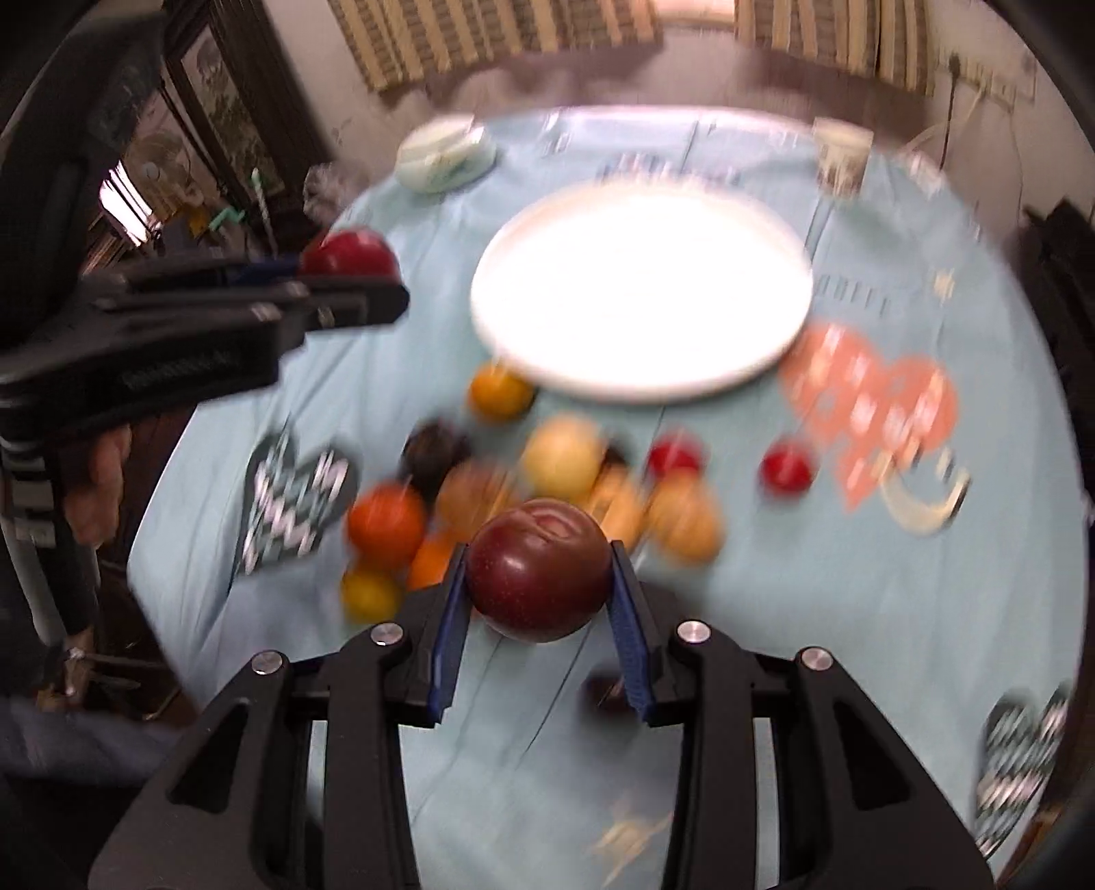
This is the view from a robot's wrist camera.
Q1. Determine if the paper cup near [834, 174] sits right or left of the white plate near [617, 291] in the picture.
A1. right

Q2. Which side is the red round fruit near [538, 567] on compared to the paper cup in the image, right or left?
A2. left

Q3. For grasp planning: is the width of the red round fruit near [538, 567] more than 0.06 metres? True or false?
A3. False

Q4. In the image, should the white plate near [617, 291] move up or down to reach the red round fruit near [538, 567]?
A4. down

Q5. Camera-relative depth: does the red round fruit near [538, 567] move closer or farther to get to the paper cup?
A5. farther

Q6. In the frame, which way do you look from the paper cup to find the red round fruit near [538, 567]: down or up?
A6. down

Q7. If the red round fruit near [538, 567] were pushed to the white plate near [617, 291], would it move closer to the viewer or farther from the viewer?
A7. farther

